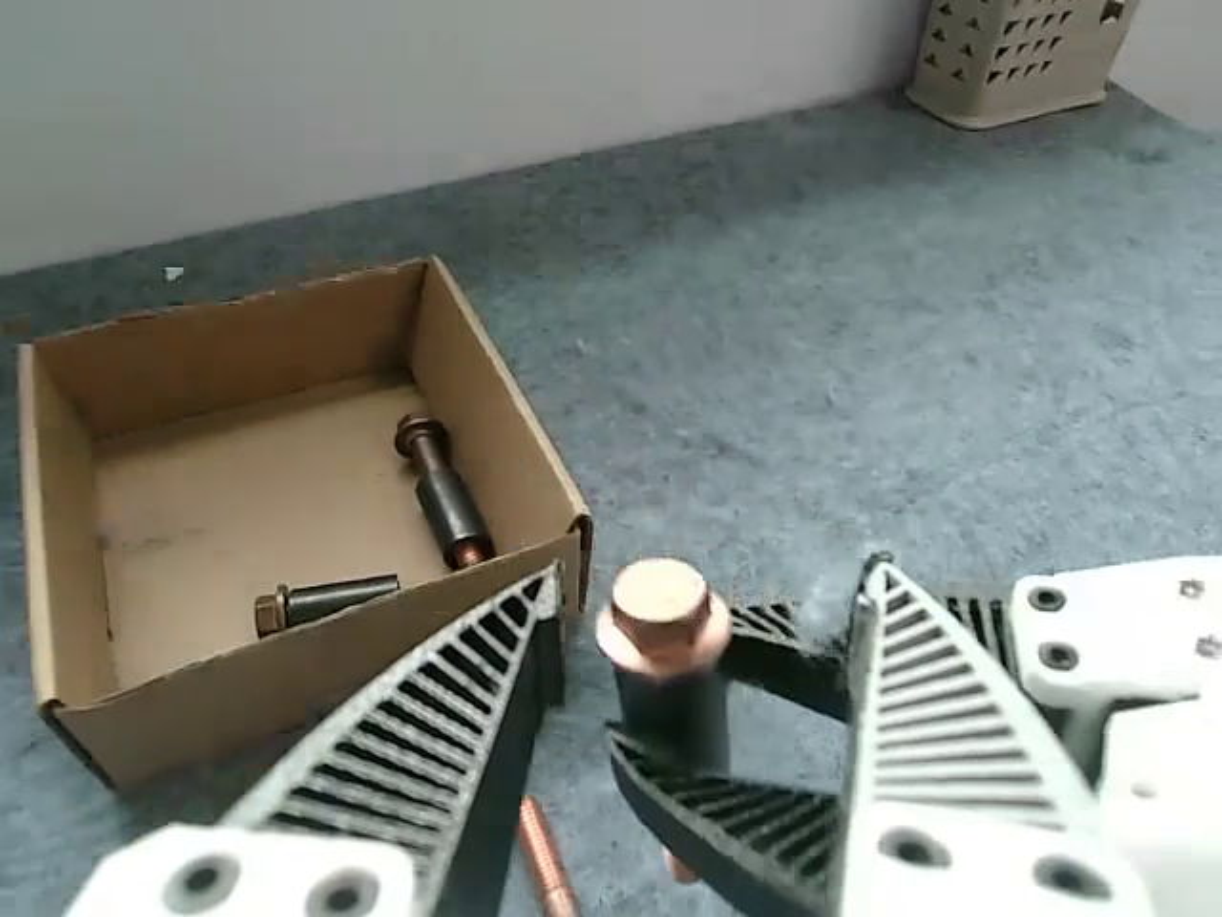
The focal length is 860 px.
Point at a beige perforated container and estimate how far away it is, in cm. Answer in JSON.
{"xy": [1005, 48], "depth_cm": 54.4}
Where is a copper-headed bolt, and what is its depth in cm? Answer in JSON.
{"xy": [657, 610], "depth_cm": 12.8}
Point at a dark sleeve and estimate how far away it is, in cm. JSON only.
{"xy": [673, 723], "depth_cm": 13.6}
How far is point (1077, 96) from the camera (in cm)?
61.0
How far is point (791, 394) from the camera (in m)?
0.383
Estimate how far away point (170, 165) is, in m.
0.415
